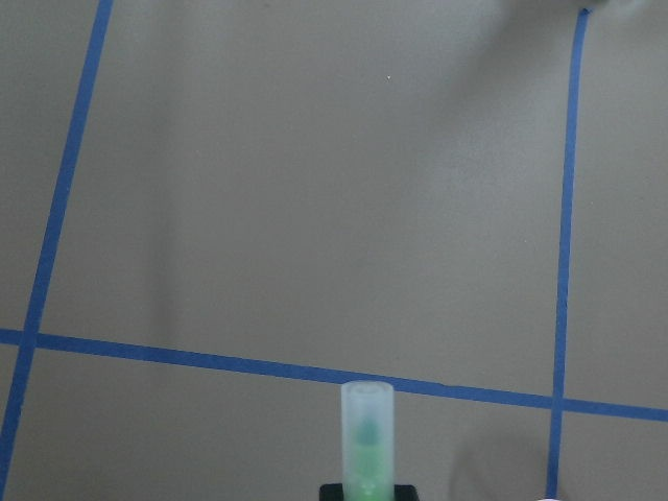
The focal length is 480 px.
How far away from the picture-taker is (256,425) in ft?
1.158

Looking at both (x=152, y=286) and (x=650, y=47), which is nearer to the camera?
(x=152, y=286)

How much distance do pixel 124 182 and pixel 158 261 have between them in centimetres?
6.4

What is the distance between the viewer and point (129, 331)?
346 mm

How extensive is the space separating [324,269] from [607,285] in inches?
9.75

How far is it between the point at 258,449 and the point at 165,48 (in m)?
0.311

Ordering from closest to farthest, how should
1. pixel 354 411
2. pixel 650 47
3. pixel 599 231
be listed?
pixel 354 411 → pixel 599 231 → pixel 650 47

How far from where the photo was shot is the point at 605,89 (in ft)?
1.444

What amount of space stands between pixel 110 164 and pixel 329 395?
0.776 feet

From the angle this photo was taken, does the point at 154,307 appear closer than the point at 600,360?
Yes

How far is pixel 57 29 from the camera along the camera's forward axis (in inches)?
14.26

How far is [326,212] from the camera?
382 mm

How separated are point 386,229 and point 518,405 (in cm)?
17.7

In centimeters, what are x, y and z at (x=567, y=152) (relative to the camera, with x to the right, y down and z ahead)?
(20.5, -8.8, 42.5)

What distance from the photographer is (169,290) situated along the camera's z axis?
35.4 cm

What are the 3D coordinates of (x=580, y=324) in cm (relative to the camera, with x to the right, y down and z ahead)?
(20.8, 6.0, 40.8)

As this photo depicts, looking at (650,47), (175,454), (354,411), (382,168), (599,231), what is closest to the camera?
(354,411)

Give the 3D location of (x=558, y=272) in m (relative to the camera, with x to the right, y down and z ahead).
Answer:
(0.190, 0.017, 0.410)

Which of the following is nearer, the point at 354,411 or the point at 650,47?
the point at 354,411

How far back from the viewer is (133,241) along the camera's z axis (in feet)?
1.160

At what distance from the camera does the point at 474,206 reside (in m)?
0.404

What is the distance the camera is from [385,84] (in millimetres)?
403

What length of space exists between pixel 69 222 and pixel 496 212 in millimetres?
332
